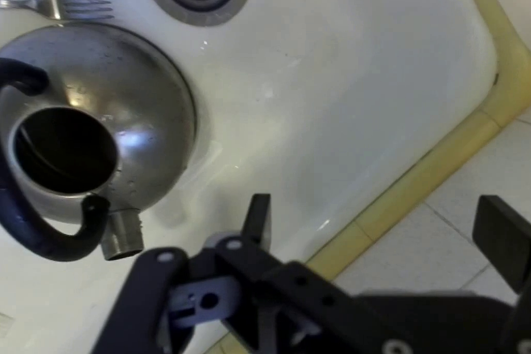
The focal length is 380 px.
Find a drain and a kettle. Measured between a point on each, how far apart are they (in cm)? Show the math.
Drain: pixel (202, 3), depth: about 40.5 cm
Kettle: pixel (82, 115), depth: about 31.7 cm
Gap in the image plane: about 15.2 cm
Depth gap = 40.5 - 31.7 = 8.8 cm
Total distance = sqrt(gap in the image plane^2 + depth gap^2) = sqrt(15.2^2 + 8.8^2) = 17.6 cm
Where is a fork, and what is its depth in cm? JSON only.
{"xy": [59, 3], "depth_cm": 36.1}
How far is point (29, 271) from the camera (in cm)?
45.6
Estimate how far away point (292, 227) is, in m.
0.382
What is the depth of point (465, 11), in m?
0.317
